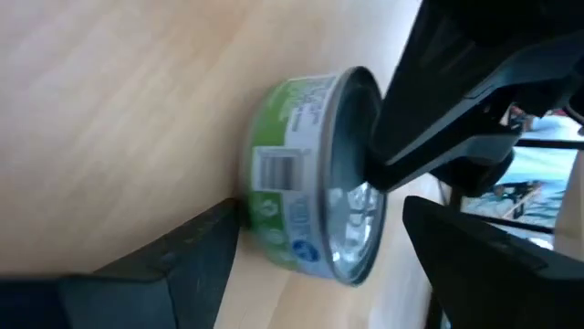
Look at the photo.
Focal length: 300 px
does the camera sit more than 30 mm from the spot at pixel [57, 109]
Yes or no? yes
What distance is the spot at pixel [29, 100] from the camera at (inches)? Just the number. 2.3
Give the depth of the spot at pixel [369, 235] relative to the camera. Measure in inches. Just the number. 4.8
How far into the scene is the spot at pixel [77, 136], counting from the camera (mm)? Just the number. 66
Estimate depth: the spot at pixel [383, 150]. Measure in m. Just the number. 0.107
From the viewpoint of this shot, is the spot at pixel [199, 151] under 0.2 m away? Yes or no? yes
